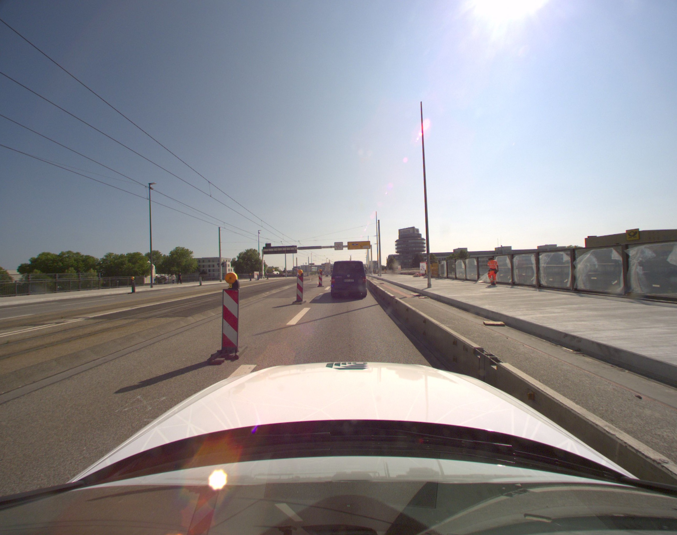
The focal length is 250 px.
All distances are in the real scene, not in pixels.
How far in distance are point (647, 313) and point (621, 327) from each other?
76.8 inches

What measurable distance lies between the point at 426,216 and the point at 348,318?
11.1 m

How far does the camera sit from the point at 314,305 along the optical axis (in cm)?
1052

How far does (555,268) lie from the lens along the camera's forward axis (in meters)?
11.7

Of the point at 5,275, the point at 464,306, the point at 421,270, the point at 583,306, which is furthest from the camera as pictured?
the point at 421,270

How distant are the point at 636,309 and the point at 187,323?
39.2 ft

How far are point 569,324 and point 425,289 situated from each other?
9304 millimetres

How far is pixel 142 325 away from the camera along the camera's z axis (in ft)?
21.1

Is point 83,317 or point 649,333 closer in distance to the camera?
point 649,333

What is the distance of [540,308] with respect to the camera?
751 centimetres

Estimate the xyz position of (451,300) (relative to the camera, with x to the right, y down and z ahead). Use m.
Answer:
(4.62, 1.42, 10.77)

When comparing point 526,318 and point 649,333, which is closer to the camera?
point 649,333

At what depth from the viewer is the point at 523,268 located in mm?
14847

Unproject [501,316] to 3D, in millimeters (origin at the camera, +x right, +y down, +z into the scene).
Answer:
(4535, 1435, 7247)

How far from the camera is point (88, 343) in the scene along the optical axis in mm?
4913

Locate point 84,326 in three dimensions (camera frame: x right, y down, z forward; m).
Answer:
(-6.69, 1.55, 6.54)

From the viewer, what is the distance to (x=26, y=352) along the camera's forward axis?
4400 millimetres

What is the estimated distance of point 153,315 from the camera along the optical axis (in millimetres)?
7858

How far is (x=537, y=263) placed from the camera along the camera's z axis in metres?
12.8

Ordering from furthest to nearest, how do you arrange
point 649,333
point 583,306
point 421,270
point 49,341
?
point 421,270
point 583,306
point 49,341
point 649,333

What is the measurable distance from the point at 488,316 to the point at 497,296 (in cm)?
313

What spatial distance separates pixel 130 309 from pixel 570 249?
58.1ft

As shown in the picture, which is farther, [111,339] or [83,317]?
[83,317]
